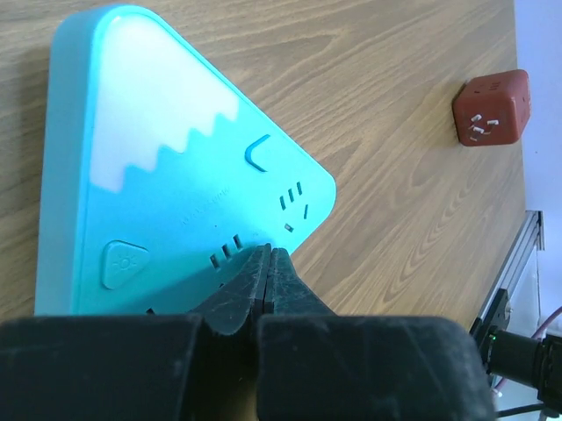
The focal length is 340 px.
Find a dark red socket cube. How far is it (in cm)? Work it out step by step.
Position in the image: (493, 105)
Edges: (489, 76), (495, 144)
Span in pixels = √((495 - 489)² + (144 - 76)²) = 68 px
True span ≈ 6.5 cm
Depth = focal length · true span / span in pixels = 340 · 6.5 / 68 = 32.5 cm
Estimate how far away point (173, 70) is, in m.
0.09
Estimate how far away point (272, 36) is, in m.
0.16
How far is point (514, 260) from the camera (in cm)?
52.9
